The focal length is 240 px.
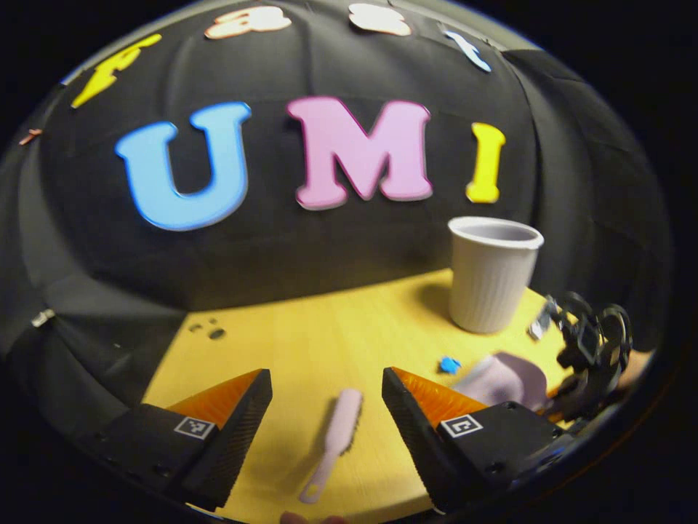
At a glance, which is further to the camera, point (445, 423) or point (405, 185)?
point (405, 185)

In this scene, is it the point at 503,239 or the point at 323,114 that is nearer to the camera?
the point at 323,114

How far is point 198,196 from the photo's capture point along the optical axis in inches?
15.44

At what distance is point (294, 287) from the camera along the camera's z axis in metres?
0.601

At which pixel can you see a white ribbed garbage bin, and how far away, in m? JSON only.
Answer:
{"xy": [492, 275], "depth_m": 0.402}

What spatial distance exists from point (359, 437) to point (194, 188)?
0.590 metres

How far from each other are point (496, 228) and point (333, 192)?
0.430 meters

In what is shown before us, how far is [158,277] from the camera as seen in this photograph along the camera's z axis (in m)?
0.439

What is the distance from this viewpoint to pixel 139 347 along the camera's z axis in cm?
37.6

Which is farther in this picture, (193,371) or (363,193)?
(363,193)

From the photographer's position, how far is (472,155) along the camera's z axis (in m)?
0.561

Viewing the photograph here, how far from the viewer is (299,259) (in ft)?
1.843

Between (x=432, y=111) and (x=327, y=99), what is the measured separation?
287 millimetres

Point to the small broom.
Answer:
[331,444]

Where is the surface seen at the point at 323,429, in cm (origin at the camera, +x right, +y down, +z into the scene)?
(-2.7, 28.4, 26.3)

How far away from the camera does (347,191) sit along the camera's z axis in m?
0.512

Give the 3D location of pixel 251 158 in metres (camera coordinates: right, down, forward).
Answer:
(-0.192, -0.244, 0.404)

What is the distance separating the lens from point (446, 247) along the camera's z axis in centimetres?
68.5

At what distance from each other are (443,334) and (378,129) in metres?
0.543

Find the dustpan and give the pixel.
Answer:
(505, 378)

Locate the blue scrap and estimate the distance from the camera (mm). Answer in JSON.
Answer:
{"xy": [450, 364], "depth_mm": 364}
